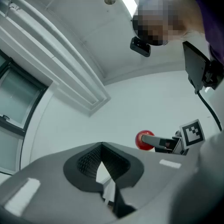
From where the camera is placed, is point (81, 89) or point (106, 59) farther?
point (106, 59)

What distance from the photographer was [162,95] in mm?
943

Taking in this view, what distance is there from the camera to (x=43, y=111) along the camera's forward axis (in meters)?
0.589

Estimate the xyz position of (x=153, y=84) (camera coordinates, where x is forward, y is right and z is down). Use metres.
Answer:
(1.103, 0.790, -0.502)

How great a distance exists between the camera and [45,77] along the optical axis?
62.1 centimetres

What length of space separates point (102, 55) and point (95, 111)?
1.565 m

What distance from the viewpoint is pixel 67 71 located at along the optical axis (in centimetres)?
84.1

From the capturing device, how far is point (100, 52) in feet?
4.646

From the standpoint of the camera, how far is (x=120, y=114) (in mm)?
1190

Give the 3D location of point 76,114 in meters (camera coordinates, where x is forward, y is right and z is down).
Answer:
(1.158, -0.675, 0.039)

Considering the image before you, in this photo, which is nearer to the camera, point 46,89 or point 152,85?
point 46,89

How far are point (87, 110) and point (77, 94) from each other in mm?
439

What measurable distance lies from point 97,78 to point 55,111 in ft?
2.747

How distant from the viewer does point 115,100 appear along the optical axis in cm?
137.7

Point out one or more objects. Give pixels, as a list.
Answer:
- apple (139, 144)

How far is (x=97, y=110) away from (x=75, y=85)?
0.720 meters

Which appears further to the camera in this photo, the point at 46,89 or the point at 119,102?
the point at 119,102

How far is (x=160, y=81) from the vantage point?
1.057 m
